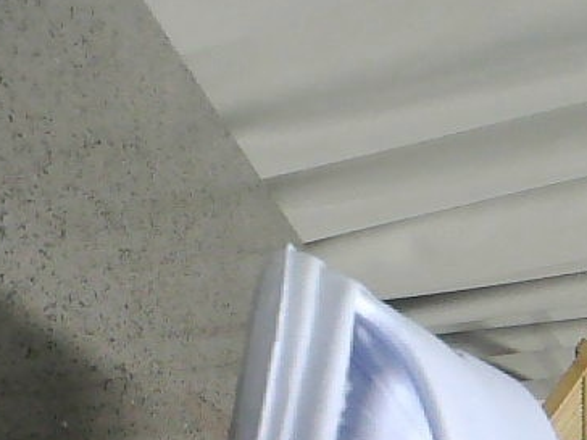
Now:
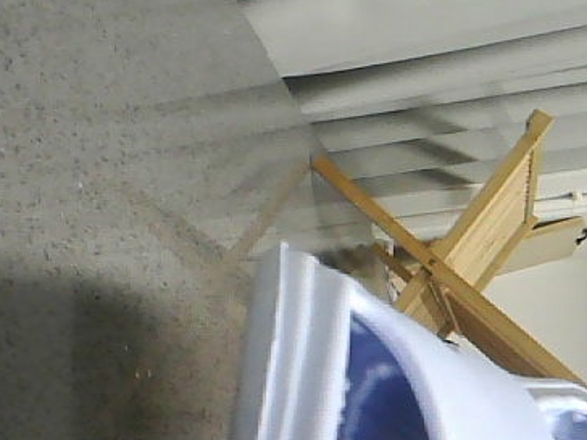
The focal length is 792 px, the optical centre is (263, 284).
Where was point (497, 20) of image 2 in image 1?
[541, 261]
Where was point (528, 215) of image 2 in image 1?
[585, 432]
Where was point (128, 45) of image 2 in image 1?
[225, 297]
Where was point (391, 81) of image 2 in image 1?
[444, 307]
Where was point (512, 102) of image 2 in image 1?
[559, 328]
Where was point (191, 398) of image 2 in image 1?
out of view
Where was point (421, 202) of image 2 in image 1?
hidden
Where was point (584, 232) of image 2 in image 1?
out of view
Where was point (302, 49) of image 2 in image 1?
[364, 282]
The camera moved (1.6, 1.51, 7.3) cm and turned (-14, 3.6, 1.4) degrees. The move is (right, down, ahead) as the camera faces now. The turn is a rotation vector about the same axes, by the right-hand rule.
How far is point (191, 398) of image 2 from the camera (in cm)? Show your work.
Same point in image 1: out of view, so can't triangulate
Estimated depth ≈ 51.1 cm
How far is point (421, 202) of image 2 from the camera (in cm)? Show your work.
Same point in image 1: hidden, so can't triangulate
Estimated depth ≈ 137.8 cm
